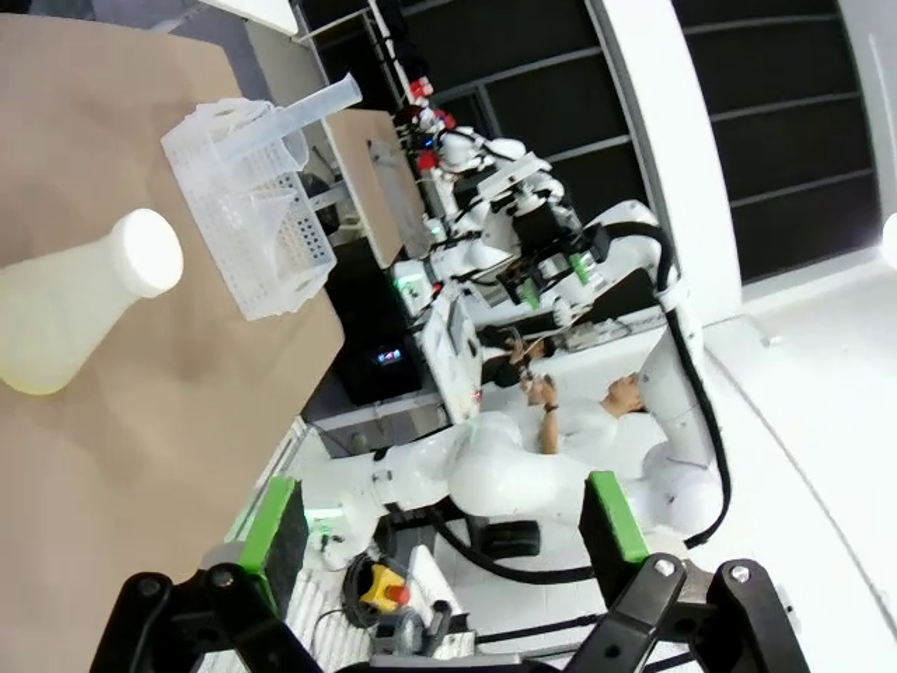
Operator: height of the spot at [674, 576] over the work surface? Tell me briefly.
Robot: It's 38.0 centimetres up.
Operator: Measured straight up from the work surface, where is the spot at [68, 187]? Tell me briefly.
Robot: It's 0.0 centimetres up.
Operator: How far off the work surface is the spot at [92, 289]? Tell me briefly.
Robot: It's 12.9 centimetres up.
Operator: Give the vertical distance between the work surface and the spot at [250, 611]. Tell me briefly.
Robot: Its height is 29.6 centimetres.
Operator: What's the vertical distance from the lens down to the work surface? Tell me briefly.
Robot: It's 36.7 centimetres up.
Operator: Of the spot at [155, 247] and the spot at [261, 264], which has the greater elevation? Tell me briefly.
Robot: The spot at [155, 247] is higher.
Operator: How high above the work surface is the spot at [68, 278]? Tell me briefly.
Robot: Its height is 11.2 centimetres.
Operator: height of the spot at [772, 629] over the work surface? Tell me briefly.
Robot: It's 39.6 centimetres up.
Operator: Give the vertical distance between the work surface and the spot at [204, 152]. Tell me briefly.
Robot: Its height is 5.9 centimetres.
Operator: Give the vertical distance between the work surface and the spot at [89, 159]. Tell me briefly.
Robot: Its height is 0.0 centimetres.
